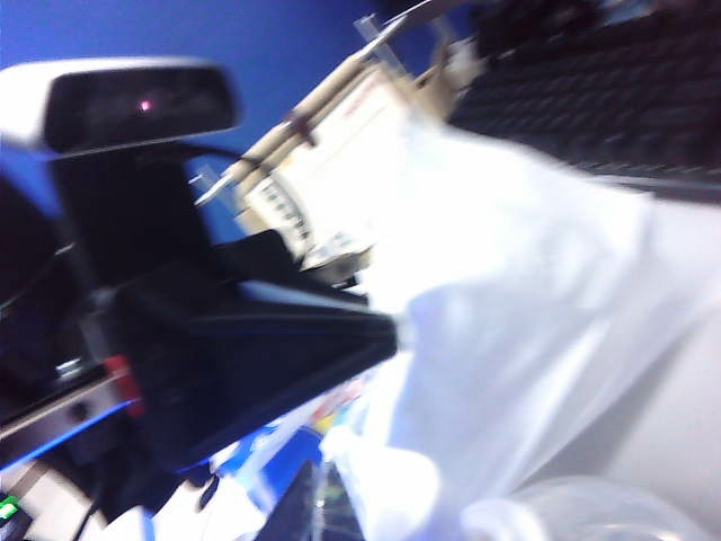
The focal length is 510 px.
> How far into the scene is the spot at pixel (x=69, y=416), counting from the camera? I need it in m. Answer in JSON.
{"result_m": 0.15}
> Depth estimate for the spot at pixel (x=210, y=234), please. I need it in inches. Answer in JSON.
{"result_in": 8}
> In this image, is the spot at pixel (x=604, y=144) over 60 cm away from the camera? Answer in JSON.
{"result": false}
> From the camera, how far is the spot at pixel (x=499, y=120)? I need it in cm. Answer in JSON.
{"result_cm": 44}
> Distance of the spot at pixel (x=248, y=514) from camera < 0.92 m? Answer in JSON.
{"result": true}
